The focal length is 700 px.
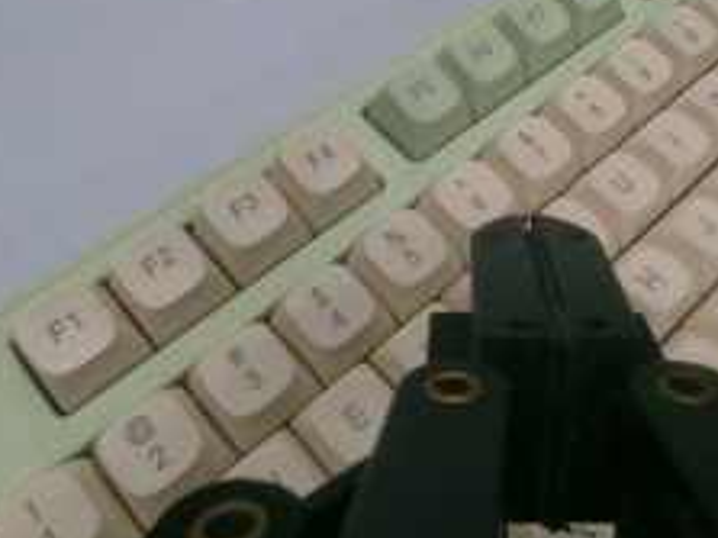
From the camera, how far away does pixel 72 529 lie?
11.7cm

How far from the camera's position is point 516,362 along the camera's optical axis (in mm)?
75

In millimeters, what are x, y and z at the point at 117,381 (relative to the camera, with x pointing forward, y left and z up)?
(135, 43, -20)

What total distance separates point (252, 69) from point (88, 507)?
0.138 m

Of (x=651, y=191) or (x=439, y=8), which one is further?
(x=439, y=8)

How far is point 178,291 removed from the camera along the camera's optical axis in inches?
5.31

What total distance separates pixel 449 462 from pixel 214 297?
3.42 inches

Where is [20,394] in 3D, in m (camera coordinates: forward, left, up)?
(0.136, 0.060, -0.022)

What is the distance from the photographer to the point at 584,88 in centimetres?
15.6

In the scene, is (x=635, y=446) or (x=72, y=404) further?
(x=72, y=404)

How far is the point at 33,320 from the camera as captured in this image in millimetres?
131

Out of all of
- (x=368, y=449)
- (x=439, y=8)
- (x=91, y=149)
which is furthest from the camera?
(x=439, y=8)

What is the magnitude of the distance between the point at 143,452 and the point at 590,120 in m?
0.112

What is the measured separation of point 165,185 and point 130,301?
6.7 centimetres

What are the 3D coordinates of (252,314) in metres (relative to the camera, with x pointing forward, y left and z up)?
(0.140, 0.020, -0.009)

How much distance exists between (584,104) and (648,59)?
0.078ft

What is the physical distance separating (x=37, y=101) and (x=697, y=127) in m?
0.182

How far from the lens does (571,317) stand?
2.99 inches

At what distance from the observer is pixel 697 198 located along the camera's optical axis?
0.475 ft

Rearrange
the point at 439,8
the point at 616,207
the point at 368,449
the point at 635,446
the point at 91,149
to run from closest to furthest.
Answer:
the point at 635,446
the point at 368,449
the point at 616,207
the point at 91,149
the point at 439,8

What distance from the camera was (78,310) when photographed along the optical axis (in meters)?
0.132

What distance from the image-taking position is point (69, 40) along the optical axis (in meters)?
0.226
